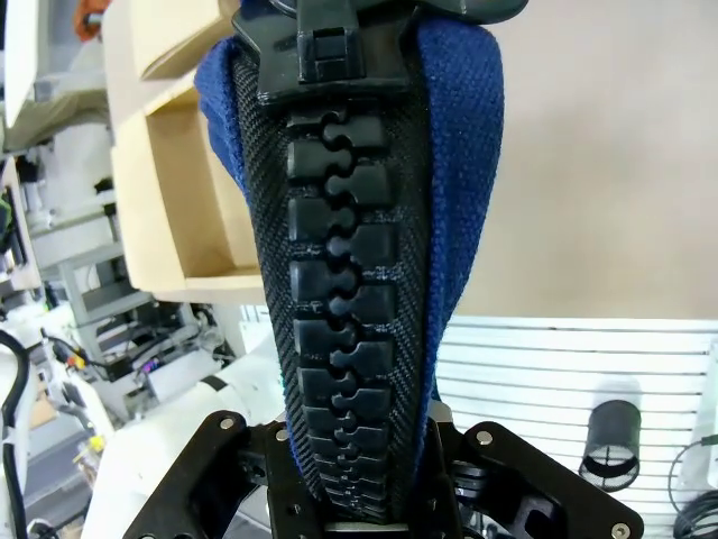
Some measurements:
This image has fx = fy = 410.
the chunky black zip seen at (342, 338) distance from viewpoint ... 6 centimetres
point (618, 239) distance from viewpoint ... 29 centimetres
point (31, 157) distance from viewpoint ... 376 centimetres
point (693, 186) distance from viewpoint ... 24 centimetres
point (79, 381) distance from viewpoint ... 180 centimetres
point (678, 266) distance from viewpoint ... 26 centimetres
